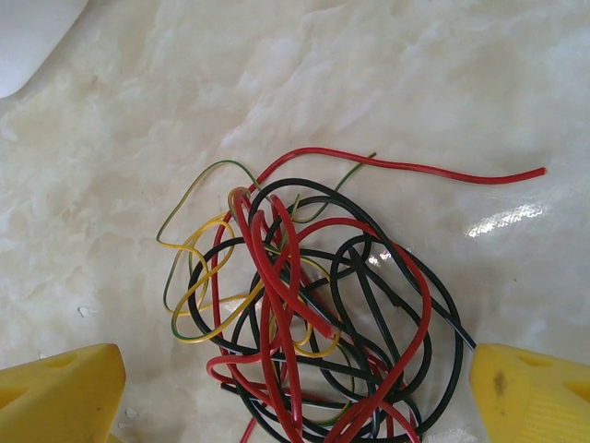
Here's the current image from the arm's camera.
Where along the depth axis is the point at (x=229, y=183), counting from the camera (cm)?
20.8 centimeters from the camera.
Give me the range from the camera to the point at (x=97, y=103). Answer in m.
Maybe 0.242 meters.
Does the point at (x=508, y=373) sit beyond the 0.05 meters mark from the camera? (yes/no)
yes
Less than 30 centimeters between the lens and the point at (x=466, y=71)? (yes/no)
yes
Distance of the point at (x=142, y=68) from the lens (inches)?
I'd estimate 9.1 inches.
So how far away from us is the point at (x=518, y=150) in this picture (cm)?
16.0 centimeters, roughly.
